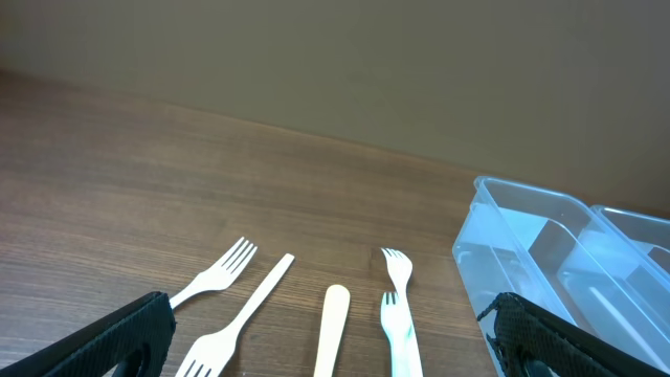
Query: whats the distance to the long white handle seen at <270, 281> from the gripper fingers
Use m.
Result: 0.231 m
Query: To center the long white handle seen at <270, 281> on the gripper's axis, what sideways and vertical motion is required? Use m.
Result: 0.060 m to the left / 0.141 m down
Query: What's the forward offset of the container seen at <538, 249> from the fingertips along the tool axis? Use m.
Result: 0.270 m
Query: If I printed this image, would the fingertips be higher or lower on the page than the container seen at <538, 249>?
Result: lower
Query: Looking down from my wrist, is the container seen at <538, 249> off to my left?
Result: nope
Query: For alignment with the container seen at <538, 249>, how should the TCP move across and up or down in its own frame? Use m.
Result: 0.250 m to the right / 0.177 m down
